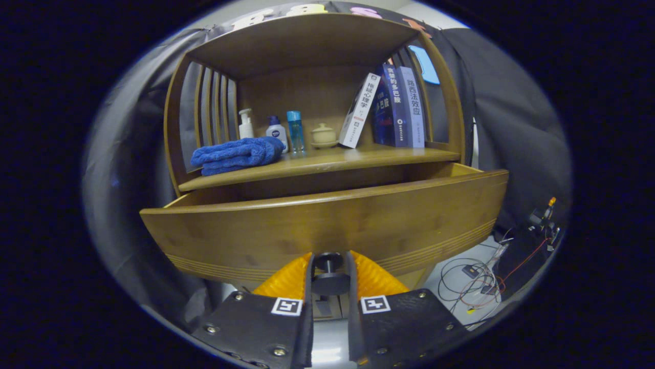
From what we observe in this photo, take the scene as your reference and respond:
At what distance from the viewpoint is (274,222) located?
133mm

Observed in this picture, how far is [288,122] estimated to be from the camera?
0.441 metres

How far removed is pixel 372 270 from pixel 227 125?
548 mm

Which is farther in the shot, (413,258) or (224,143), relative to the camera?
(224,143)

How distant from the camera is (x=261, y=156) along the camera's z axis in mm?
271

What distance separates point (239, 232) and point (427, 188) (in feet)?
0.582

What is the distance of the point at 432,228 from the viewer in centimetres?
14.6

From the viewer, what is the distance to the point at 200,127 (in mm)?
279

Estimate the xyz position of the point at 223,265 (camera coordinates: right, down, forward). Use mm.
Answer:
(-125, 99, 148)

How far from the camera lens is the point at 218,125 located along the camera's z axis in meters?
0.361

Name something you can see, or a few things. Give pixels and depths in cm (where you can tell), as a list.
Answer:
- countertop (358, 154)
- folded blue towel (238, 154): 26.0 cm
- small lidded pot (323, 135): 44.4 cm
- white pump bottle (245, 124): 43.1 cm
- small white bottle (277, 131): 46.3 cm

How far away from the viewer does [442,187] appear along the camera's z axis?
0.133m

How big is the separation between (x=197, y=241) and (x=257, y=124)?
0.507m

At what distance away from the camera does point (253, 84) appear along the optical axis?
1.447 feet

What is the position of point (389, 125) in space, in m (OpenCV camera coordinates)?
(0.149, -0.194, 0.379)

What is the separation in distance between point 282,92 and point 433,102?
24.10 inches

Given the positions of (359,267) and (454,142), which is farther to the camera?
(454,142)

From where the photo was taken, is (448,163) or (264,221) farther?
(448,163)
